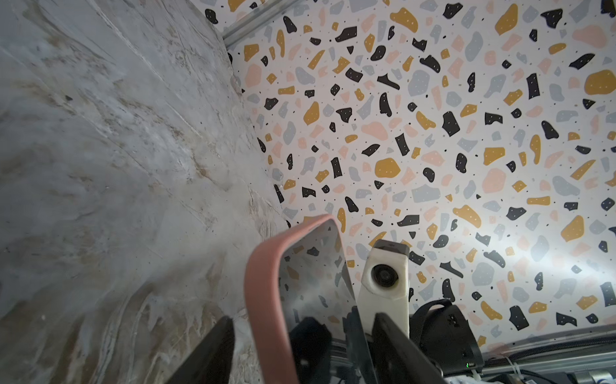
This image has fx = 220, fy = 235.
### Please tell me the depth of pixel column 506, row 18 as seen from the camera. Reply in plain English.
Looks like 559 mm.

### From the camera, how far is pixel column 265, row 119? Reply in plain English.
Estimated at 669 mm.

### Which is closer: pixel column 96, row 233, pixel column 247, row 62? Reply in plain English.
Pixel column 96, row 233 is closer to the camera.

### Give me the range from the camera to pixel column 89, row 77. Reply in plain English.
It's roughly 222 mm from the lens.

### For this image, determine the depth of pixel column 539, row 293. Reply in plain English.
Close to 570 mm.

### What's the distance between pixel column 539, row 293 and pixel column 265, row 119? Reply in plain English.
The distance is about 845 mm.

